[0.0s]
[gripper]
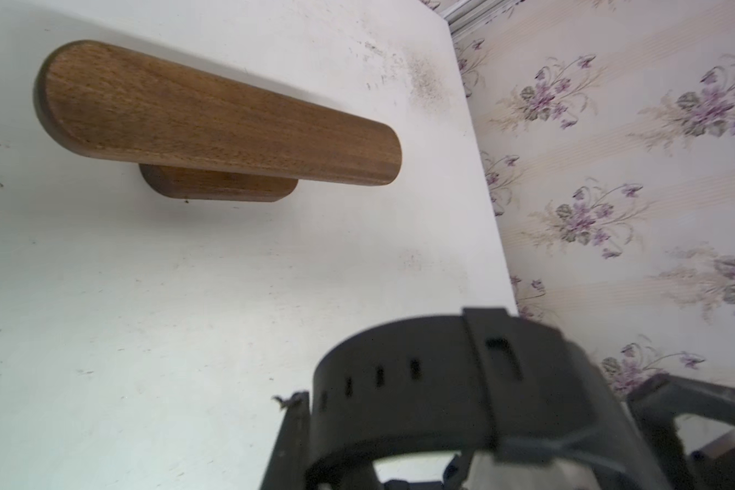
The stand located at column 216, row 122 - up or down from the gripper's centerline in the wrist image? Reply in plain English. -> Up from the camera's view.
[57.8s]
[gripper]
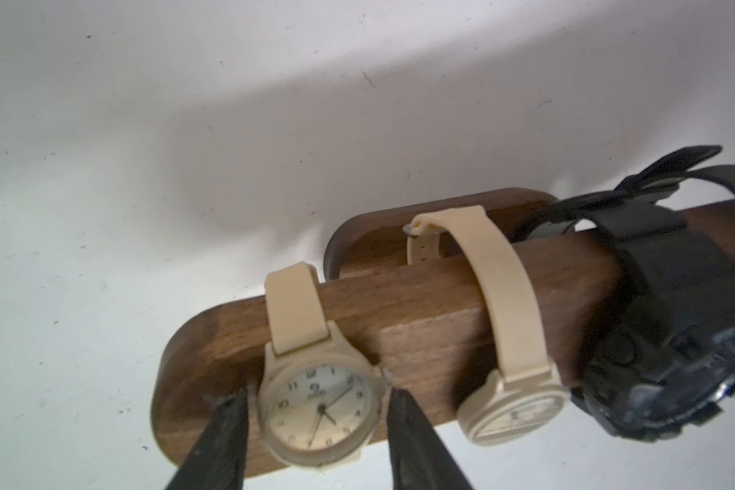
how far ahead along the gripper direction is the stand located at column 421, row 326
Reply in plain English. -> Roughly 11 mm.
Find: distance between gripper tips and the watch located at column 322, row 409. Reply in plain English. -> Close to 5 mm.
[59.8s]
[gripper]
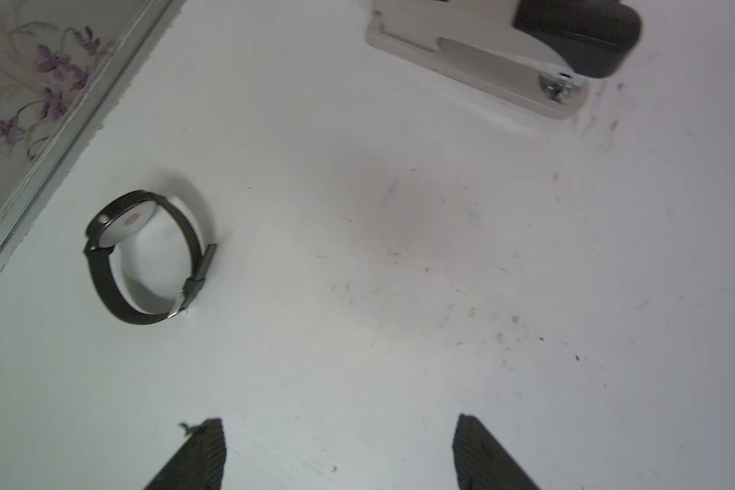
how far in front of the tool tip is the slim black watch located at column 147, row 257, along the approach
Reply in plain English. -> Approximately 132 mm.
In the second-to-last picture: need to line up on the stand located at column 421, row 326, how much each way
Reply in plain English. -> 27 mm to the right and 16 mm up, then it's aligned.
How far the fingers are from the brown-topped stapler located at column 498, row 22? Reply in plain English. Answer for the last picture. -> Looks like 211 mm.
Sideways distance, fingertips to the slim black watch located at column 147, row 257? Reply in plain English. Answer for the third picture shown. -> Looks like 122 mm to the left.
